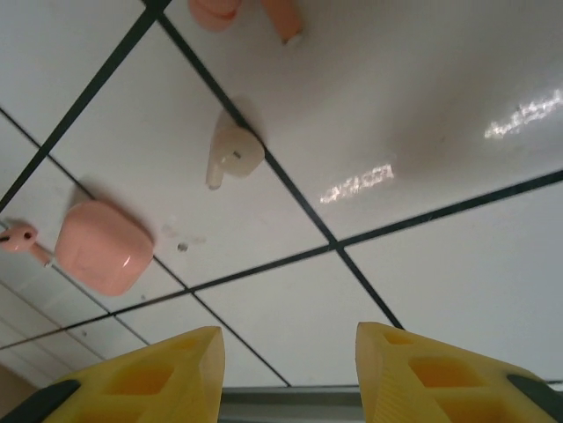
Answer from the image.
### Quick one: how much further out is the pinker earbud at (22, 238) than the pink box at (101, 247)? (Unit: cm) Roughly is fine. Format: JSON
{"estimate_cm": 5}

### Quick one: how much further out is point (220, 293) than point (237, 107)? (Unit: cm) Roughly is fine. Format: JSON
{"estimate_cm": 7}

### Does point (126, 220) sit beyond the 29 cm mark from the camera? Format: JSON
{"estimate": false}

### Which has the larger depth value, point (260, 226) or point (451, 207)? Format: JSON
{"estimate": "point (260, 226)"}

